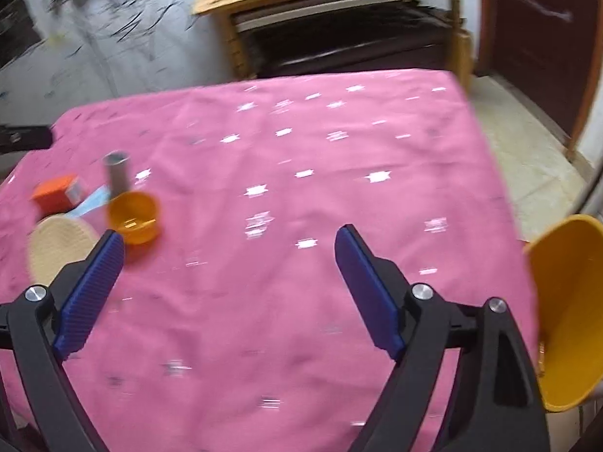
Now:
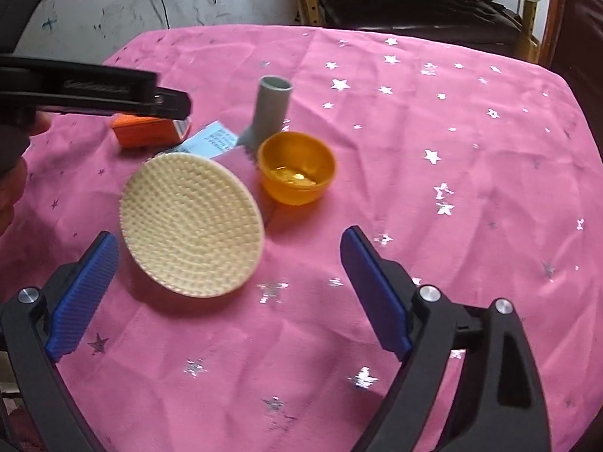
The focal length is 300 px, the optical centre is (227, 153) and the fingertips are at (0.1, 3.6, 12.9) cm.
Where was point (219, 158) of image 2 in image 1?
[85, 215]
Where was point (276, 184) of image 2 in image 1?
[115, 230]
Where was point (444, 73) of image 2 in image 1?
[295, 107]
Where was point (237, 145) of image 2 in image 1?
[104, 204]
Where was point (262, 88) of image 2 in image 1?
[106, 163]
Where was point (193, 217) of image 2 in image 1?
[67, 257]
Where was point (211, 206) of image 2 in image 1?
[75, 250]
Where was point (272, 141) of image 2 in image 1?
[116, 201]
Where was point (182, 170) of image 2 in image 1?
[59, 227]
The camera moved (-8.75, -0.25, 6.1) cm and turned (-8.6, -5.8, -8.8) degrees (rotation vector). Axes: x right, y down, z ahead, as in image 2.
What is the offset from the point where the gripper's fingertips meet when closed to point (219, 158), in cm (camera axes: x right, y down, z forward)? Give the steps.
In image 1: (85, 215)
Lens distortion: too large to triangulate
Depth ≈ 17.3 cm
Right of the camera = (x − centre x) × depth ÷ focal length = (219 − 227) × 17.3 ÷ 300 = -0.5 cm
Down from the camera = (y − centre y) × depth ÷ focal length = (158 − 153) × 17.3 ÷ 300 = 0.3 cm
Offset = (right, down, depth) − fingertips = (-0.5, 0.3, 17.3) − (0.1, 3.6, 12.9) = (-0.6, -3.3, 4.4) cm
Between the fingers? no
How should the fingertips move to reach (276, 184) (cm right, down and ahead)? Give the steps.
In image 1: (115, 230)
Lens distortion: too large to triangulate
Depth ≈ 15.0 cm
Right of the camera = (x − centre x) × depth ÷ focal length = (276 − 227) × 15.0 ÷ 300 = 2.5 cm
Down from the camera = (y − centre y) × depth ÷ focal length = (184 − 153) × 15.0 ÷ 300 = 1.6 cm
Offset = (right, down, depth) − fingertips = (2.5, 1.6, 15.0) − (0.1, 3.6, 12.9) = (2.4, -2.0, 2.1) cm
Between the fingers? no
